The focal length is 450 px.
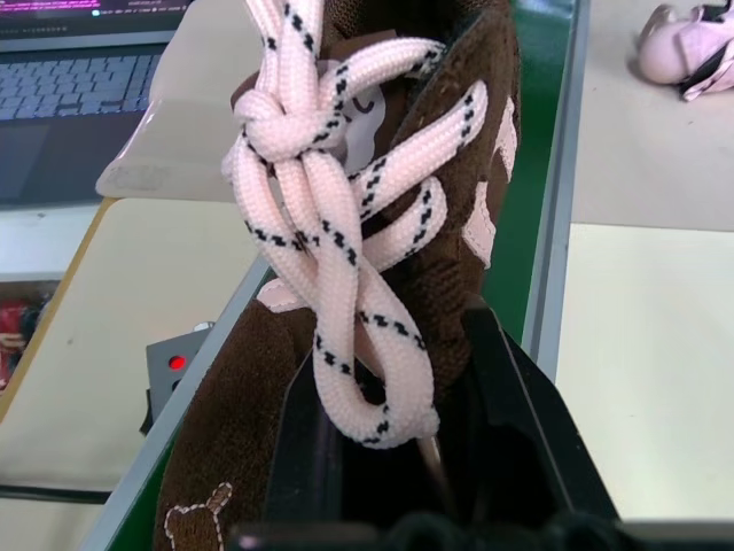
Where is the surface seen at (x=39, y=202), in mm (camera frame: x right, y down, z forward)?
(-240, -54, 328)

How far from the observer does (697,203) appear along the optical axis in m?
0.263

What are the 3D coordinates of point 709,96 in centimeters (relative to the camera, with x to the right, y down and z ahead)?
(25.2, -13.1, 32.8)

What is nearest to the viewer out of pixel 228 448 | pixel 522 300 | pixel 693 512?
pixel 228 448

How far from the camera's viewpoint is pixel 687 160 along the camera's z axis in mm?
287

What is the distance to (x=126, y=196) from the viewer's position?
0.844 feet

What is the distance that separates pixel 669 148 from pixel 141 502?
342 millimetres

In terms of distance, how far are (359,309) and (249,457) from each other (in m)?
0.043

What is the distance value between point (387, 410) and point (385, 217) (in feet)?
0.087

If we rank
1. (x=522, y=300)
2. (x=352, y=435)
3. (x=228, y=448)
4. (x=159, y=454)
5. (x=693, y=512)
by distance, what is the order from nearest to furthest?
(x=352, y=435) → (x=228, y=448) → (x=159, y=454) → (x=522, y=300) → (x=693, y=512)

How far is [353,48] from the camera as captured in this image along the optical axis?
7.0 cm

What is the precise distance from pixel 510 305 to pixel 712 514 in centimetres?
11.9

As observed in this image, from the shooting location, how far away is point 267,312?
9.0 cm

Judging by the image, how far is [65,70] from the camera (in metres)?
0.422

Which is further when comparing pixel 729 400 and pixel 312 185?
pixel 729 400

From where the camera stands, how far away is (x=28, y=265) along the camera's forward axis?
30.0 centimetres

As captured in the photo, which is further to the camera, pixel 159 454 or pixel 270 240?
pixel 159 454

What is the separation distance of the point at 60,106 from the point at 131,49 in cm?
9.9

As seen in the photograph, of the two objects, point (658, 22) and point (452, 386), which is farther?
point (658, 22)

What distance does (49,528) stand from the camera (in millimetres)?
166

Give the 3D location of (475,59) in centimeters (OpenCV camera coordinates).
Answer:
(1.6, -3.3, 6.8)

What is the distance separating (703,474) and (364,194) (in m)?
0.190

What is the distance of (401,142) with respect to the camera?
64 millimetres
